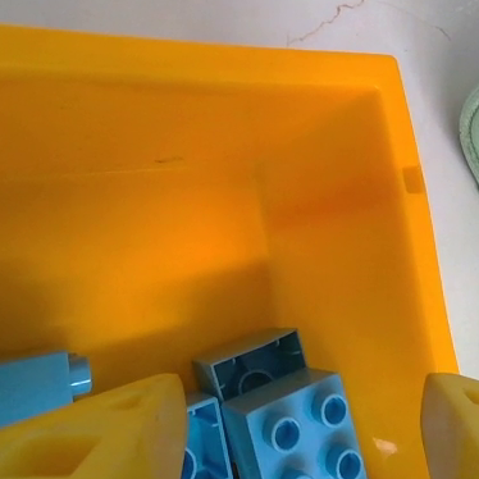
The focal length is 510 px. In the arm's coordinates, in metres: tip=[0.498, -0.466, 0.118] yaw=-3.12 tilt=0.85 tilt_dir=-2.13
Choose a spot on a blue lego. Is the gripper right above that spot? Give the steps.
Blue lego: pixel (297, 445)
Going straight down, the gripper lands at: (167, 373)
Gap right in the picture: about 0.023 m
Gap up in the picture: about -0.017 m
Picture right, in the arm's axes = (cos(yaw), sin(yaw)) = (cos(-3.12), sin(-3.12)) = (-1.000, -0.022)
Picture up, in the arm's axes = (-sin(yaw), cos(yaw)) = (0.022, -1.000)
Move = gap right * picture right + gap up * picture up = 0.023 * (-1.000, -0.022) + (-0.017) * (0.022, -1.000) = (-0.023, 0.016) m
Goal = tip + move = (0.498, -0.466) + (-0.023, 0.016) = (0.475, -0.450) m
Distance to move = sqrt((-0.023)^2 + 0.016^2) = 0.028 m
Lined up (within 0.02 m)? 0.028 >= 0.02, so no
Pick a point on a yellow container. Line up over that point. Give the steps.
Yellow container: pixel (327, 182)
Going straight down, the gripper lands at: (167, 373)
Gap right in the picture: about 0.033 m
Gap up in the picture: about 0.057 m
Picture right, in the arm's axes = (cos(yaw), sin(yaw)) = (cos(-3.12), sin(-3.12)) = (-1.000, -0.022)
Picture up, in the arm's axes = (-sin(yaw), cos(yaw)) = (0.022, -1.000)
Move = gap right * picture right + gap up * picture up = 0.033 * (-1.000, -0.022) + 0.057 * (0.022, -1.000) = (-0.032, -0.058) m
Goal = tip + move = (0.498, -0.466) + (-0.032, -0.058) = (0.466, -0.524) m
Distance to move = sqrt((-0.032)^2 + (-0.058)^2) = 0.066 m
Lined up to begin with (within 0.02 m)? 0.066 >= 0.02, so no
